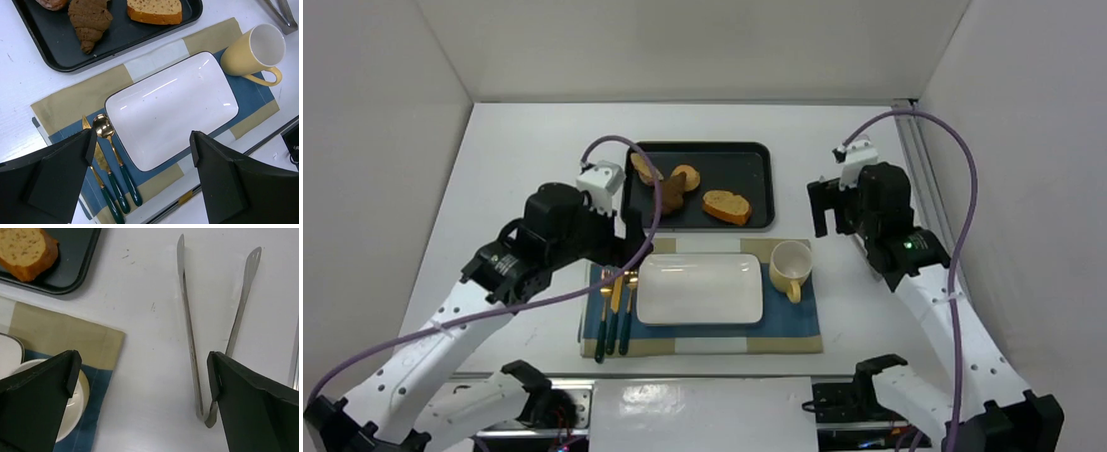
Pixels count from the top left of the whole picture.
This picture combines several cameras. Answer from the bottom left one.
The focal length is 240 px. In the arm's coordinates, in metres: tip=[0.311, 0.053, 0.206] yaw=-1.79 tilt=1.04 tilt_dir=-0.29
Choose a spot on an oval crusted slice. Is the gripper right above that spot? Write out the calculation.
Oval crusted slice: at (14, 241)
Spot straight below the gripper: (133, 361)
Gap right in the picture: about -0.160 m
Gap up in the picture: about 0.155 m
Picture right, in the arm's axes = (cos(yaw), sin(yaw)) = (cos(-1.79), sin(-1.79)) = (-0.217, -0.976)
Picture up, in the arm's axes = (-sin(yaw), cos(yaw)) = (0.976, -0.217)
Move = gap right * picture right + gap up * picture up = -0.160 * (-0.217, -0.976) + 0.155 * (0.976, -0.217) = (0.186, 0.123) m
Target = tip + move = (0.311, 0.053) + (0.186, 0.123) = (0.497, 0.176) m
Distance to move = sqrt(0.186^2 + 0.123^2) = 0.223 m
Lined up (within 0.02 m)? 0.223 >= 0.02, so no
